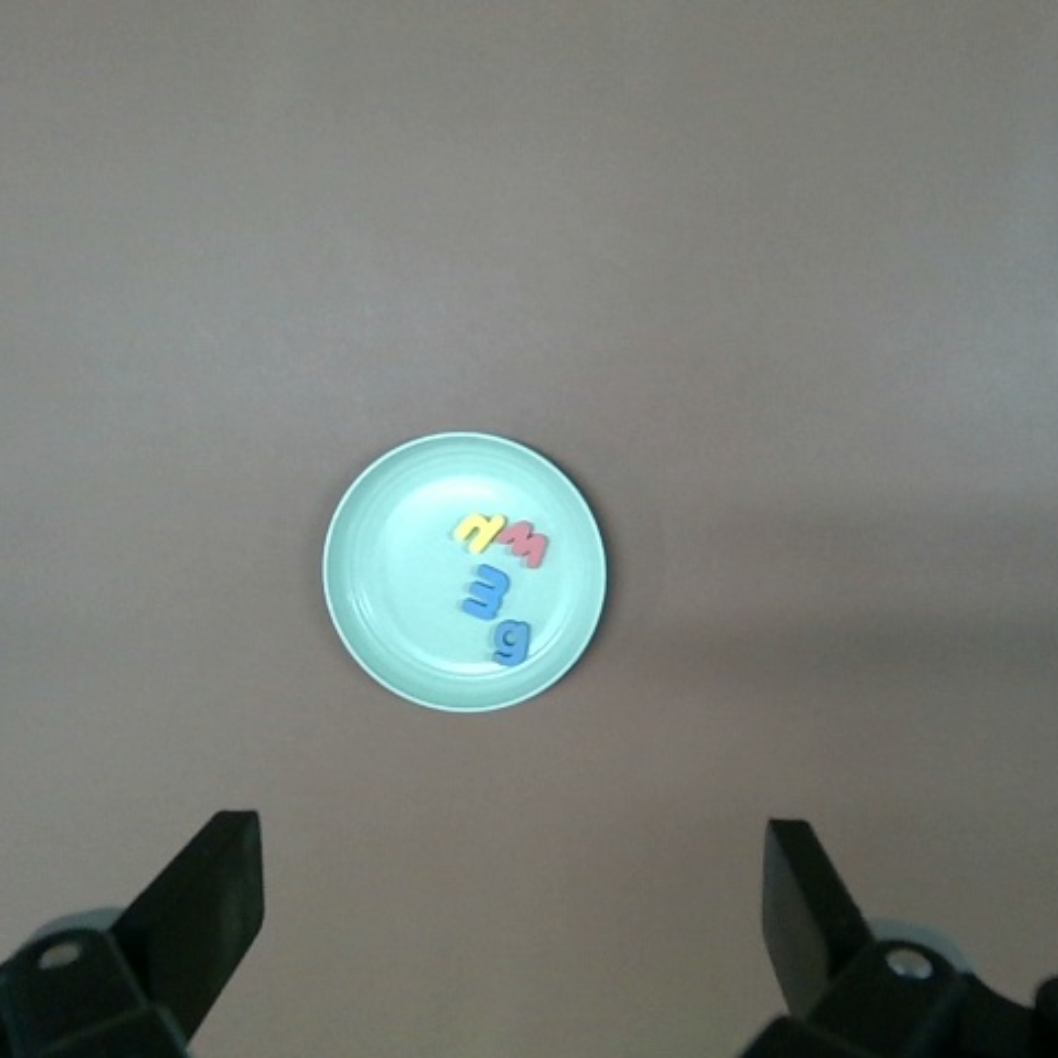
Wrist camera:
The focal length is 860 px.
1. The green plate at [461, 556] width in millimetres?
197 mm
